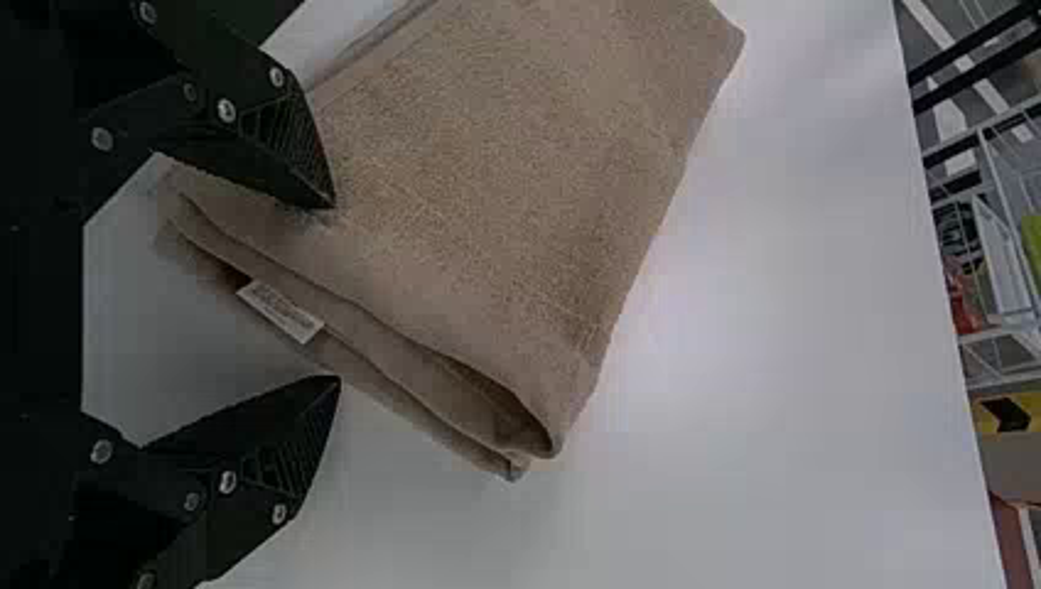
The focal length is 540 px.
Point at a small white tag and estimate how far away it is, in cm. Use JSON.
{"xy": [261, 298], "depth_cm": 18.6}
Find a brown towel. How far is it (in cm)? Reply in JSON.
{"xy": [511, 111], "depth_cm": 26.7}
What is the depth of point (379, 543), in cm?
17.9
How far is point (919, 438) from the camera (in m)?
0.40
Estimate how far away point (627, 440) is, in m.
0.25
